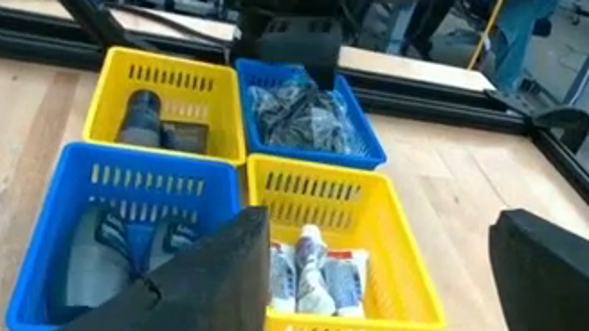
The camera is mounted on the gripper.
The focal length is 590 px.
From fingertips to the yellow tray seen at (341, 198), what's the distance? Report lengths in cm. Return JSON. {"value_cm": 34.5}
